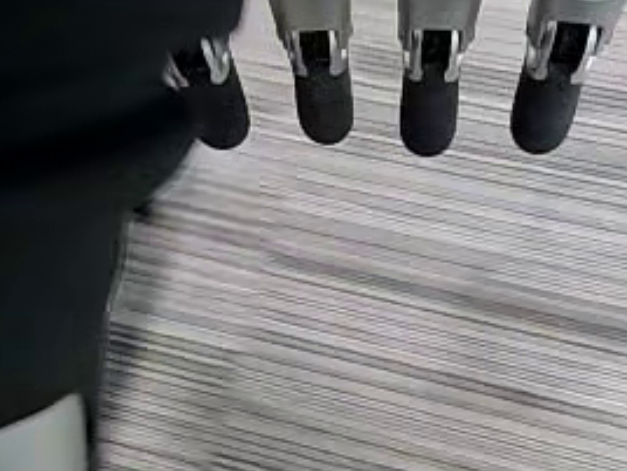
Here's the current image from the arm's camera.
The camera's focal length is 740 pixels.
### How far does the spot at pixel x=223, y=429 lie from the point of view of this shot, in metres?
0.609 metres

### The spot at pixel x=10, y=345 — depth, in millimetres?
65 millimetres

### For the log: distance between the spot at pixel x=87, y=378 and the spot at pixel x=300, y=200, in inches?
23.6 inches

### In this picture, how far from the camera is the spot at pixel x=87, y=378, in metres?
0.077 metres

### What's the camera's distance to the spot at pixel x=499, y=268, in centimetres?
61.8 centimetres

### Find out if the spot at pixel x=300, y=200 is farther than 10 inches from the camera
yes

